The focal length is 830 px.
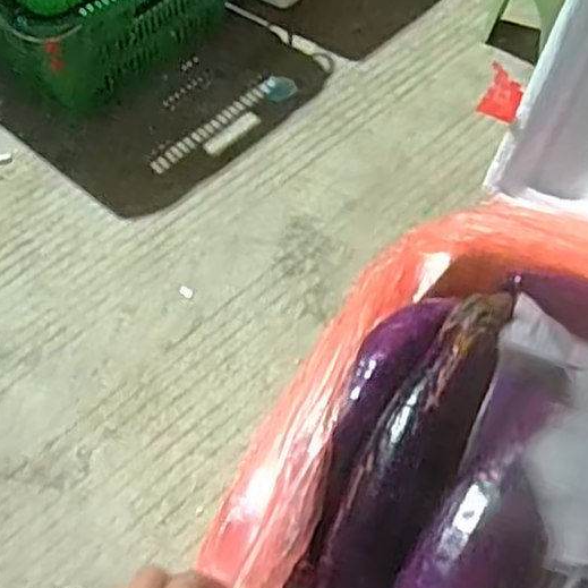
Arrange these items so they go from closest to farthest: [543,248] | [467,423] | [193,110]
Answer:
[467,423]
[543,248]
[193,110]

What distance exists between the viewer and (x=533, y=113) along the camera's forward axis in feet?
2.555

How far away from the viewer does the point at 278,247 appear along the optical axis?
1.165 meters

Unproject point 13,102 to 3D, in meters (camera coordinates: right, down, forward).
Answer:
(-0.467, -0.318, 1.340)

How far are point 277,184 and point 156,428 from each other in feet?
1.392

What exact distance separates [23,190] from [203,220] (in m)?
0.296

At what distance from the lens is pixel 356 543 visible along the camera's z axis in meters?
0.582

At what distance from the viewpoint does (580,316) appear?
0.730 m

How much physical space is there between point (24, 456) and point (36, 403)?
71 millimetres

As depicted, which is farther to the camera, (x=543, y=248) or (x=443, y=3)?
(x=443, y=3)

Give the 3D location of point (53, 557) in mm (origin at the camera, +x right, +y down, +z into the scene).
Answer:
(-264, 288, 927)

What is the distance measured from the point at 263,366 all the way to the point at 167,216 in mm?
291

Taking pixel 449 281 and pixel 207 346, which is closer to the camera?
pixel 449 281

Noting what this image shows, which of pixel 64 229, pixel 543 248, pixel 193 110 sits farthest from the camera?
pixel 193 110

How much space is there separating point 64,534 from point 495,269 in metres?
0.556

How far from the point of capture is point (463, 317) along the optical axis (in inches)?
25.23

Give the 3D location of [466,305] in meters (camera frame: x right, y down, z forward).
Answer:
(0.130, 0.008, 0.650)

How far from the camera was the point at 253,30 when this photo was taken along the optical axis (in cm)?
143.9

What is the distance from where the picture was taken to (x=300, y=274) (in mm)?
1142

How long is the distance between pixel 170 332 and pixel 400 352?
513 millimetres

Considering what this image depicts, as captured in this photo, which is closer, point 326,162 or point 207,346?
point 207,346

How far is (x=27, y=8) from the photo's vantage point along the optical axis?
1186 mm

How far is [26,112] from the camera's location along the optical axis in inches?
52.16
